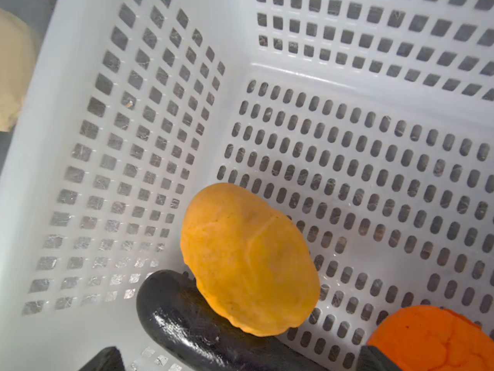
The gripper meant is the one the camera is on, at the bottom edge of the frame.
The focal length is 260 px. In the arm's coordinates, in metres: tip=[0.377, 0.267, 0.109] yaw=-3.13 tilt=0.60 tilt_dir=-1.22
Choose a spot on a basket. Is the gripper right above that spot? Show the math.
Basket: at (397, 156)
Spot straight below the gripper: (254, 330)
Gap right in the picture ≈ 0.088 m
Gap up in the picture ≈ 0.094 m
Picture right, in the arm's axes = (cos(yaw), sin(yaw)) = (cos(-3.13), sin(-3.13)) = (-1.000, -0.012)
Picture up, in the arm's axes = (-sin(yaw), cos(yaw)) = (0.012, -1.000)
Move = gap right · picture right + gap up · picture up = 0.088 · (-1.000, -0.012) + 0.094 · (0.012, -1.000) = (-0.087, -0.095) m
Goal = tip + move = (0.377, 0.267) + (-0.087, -0.095) = (0.290, 0.172) m
Distance to move = √((-0.087)² + (-0.095)²) = 0.129 m
Lined up (within 0.02 m)? 0.129 ≥ 0.02, so no
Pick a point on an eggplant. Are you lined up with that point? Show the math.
Eggplant: at (220, 345)
Spot straight below the gripper: (254, 330)
Gap right in the picture ≈ -0.022 m
Gap up in the picture ≈ -0.013 m
Picture right, in the arm's axes = (cos(yaw), sin(yaw)) = (cos(-3.13), sin(-3.13)) = (-1.000, -0.012)
Picture up, in the arm's axes = (-sin(yaw), cos(yaw)) = (0.012, -1.000)
Move = gap right · picture right + gap up · picture up = -0.022 · (-1.000, -0.012) + (-0.013) · (0.012, -1.000) = (0.022, 0.013) m
Goal = tip + move = (0.377, 0.267) + (0.022, 0.013) = (0.399, 0.280) m
Distance to move = √(0.022² + 0.013²) = 0.026 m
Lined up (within 0.02 m)? 0.026 ≥ 0.02, so no
